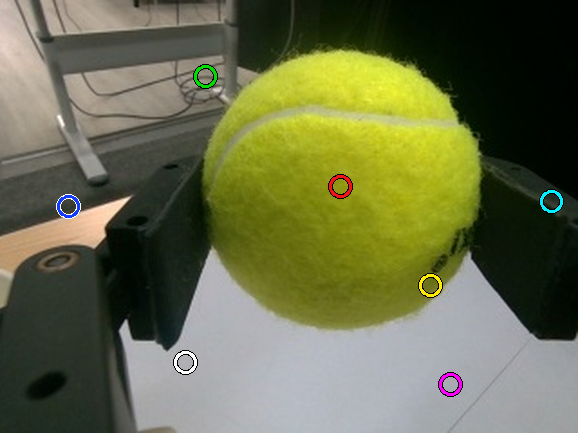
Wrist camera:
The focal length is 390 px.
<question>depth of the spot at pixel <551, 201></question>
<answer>roughly 8 cm</answer>
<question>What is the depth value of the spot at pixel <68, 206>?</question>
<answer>roughly 140 cm</answer>
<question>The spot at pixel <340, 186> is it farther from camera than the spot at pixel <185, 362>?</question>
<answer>no</answer>
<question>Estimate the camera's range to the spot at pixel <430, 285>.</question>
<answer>roughly 9 cm</answer>
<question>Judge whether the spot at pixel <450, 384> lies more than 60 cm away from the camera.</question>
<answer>no</answer>
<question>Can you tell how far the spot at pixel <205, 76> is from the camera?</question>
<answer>roughly 238 cm</answer>
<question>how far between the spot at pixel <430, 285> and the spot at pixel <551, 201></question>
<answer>roughly 3 cm</answer>
